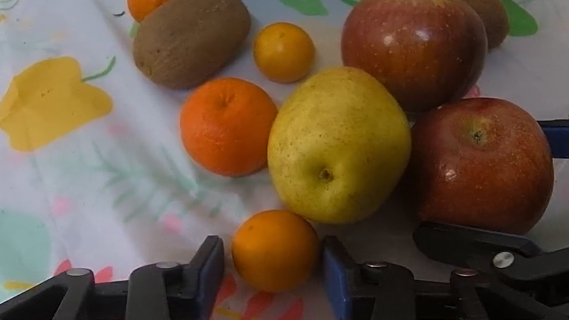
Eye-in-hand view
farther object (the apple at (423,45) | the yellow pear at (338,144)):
the apple
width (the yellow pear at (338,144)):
5.5 cm
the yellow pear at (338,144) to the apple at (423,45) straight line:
6.1 cm
